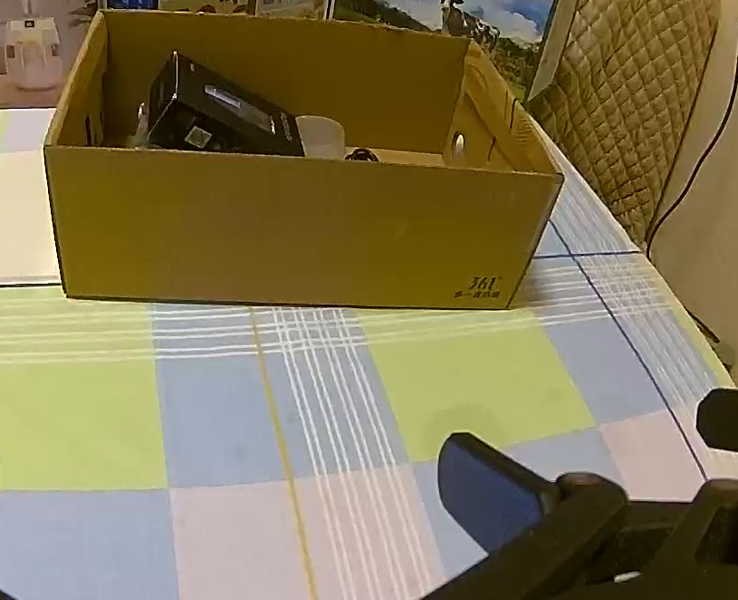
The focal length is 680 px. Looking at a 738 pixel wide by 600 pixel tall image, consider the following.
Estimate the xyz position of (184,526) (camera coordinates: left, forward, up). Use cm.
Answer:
(9.5, 34.0, -12.3)

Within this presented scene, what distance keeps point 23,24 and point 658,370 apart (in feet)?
2.039

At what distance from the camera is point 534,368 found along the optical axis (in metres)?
0.481

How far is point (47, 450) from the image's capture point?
34.9cm

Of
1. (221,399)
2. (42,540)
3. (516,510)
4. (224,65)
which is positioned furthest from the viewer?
(224,65)

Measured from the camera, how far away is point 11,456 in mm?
339

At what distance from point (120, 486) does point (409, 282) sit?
0.779ft

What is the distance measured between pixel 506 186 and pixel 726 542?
359mm

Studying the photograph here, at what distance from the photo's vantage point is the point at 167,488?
13.95 inches

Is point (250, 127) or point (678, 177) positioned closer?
point (250, 127)

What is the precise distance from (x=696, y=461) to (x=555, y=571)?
1.435 feet

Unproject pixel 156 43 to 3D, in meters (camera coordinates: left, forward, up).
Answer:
(0.170, 0.513, 0.214)

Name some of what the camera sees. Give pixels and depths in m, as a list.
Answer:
- cardboard box (300, 207): 0.408 m
- cup (321, 135): 0.582 m
- humidifier box (27, 3): 0.505 m
- small box (224, 113): 0.491 m
- table (54, 408): 0.370 m

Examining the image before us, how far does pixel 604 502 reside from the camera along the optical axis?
0.301 feet

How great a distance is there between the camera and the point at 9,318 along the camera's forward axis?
41.0 cm

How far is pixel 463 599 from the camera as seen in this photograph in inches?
2.76

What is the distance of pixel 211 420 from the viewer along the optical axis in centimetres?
39.3

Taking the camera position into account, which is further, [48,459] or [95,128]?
[95,128]
